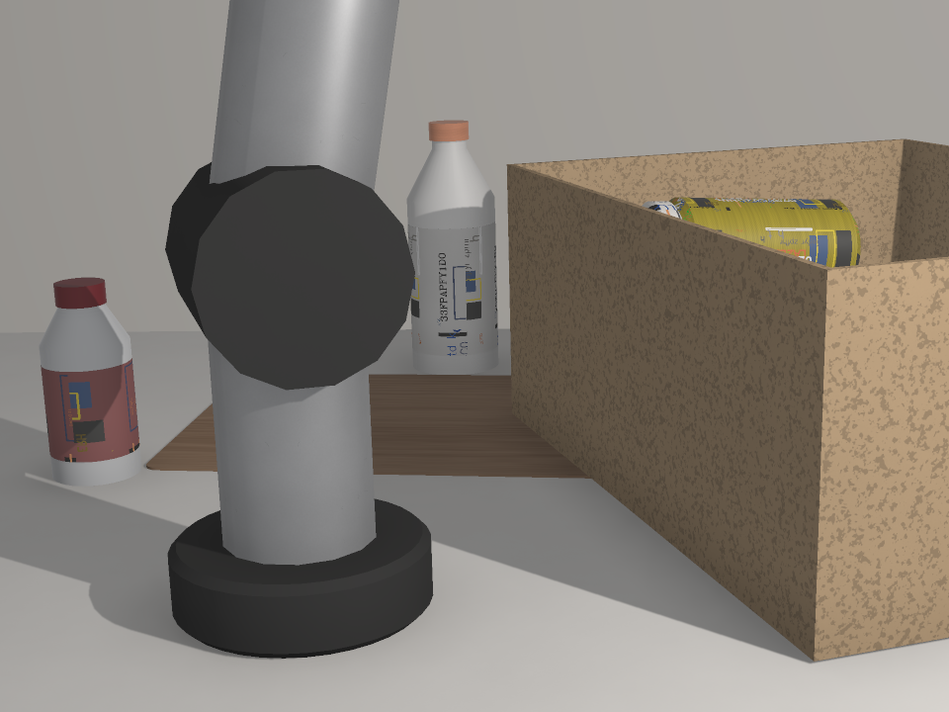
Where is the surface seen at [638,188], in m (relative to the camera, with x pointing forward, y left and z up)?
(0.973, -0.110, 0.113)

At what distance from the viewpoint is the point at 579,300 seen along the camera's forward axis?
84.2 cm

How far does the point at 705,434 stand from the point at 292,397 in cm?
20.4

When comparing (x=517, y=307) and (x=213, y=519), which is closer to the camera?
(x=213, y=519)

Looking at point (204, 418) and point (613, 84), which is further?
point (613, 84)

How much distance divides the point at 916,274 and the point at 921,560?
126mm

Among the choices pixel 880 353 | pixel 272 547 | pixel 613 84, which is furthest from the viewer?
pixel 613 84

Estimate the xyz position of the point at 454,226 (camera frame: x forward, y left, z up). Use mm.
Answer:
(1067, 15, 95)

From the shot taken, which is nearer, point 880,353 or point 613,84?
point 880,353

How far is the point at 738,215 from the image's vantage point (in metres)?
0.882

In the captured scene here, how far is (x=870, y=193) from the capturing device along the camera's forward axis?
102.7 centimetres

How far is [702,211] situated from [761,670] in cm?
34.6

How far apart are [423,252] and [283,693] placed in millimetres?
524

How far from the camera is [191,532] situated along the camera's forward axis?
27.22 inches

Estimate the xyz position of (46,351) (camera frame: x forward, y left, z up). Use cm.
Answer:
(85.4, 25.3, 0.3)

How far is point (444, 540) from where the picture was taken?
0.767 m

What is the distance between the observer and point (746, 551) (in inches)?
26.26

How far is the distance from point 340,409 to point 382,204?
9.7 cm

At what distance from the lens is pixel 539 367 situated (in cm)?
92.3

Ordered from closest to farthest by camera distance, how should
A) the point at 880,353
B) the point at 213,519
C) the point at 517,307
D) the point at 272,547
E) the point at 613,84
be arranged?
the point at 880,353
the point at 272,547
the point at 213,519
the point at 517,307
the point at 613,84

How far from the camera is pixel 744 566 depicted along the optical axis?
670 millimetres

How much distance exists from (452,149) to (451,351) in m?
0.151

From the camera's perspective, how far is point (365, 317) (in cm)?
61.5
